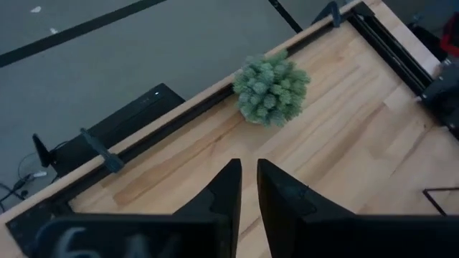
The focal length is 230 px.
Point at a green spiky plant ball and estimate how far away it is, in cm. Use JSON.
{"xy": [270, 83], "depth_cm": 41.4}
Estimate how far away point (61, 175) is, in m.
0.713
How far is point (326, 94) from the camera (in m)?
0.598
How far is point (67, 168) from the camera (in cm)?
71.9
